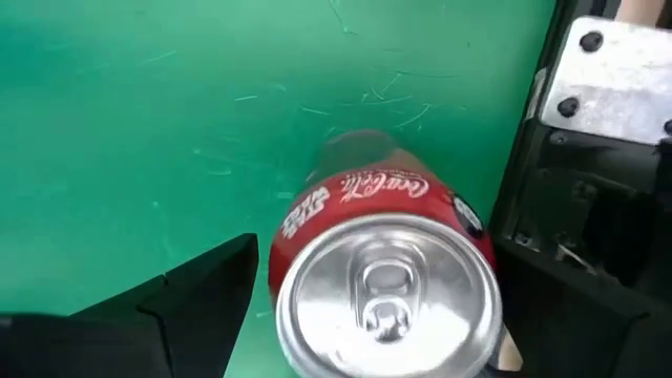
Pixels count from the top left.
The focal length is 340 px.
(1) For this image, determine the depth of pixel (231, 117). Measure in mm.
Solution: 163 millimeters
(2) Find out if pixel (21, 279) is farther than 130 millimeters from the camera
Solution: yep
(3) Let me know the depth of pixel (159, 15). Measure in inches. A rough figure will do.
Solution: 6 inches
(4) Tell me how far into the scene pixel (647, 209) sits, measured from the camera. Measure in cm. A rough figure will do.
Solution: 12 centimeters
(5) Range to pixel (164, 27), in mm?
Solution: 154 millimeters
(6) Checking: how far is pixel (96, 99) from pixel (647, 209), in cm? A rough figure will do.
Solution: 24 centimeters
